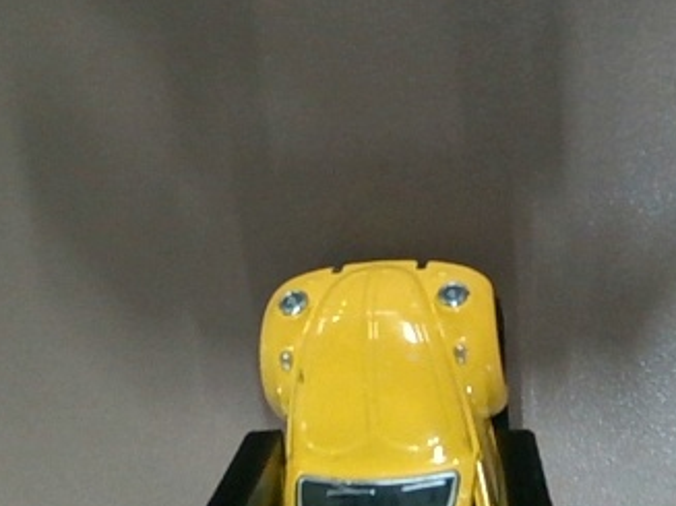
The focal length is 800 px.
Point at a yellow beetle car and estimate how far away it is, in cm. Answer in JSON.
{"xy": [381, 358], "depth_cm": 14.0}
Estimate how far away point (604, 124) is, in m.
0.153
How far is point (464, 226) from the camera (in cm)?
15.9
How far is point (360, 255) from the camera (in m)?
0.163
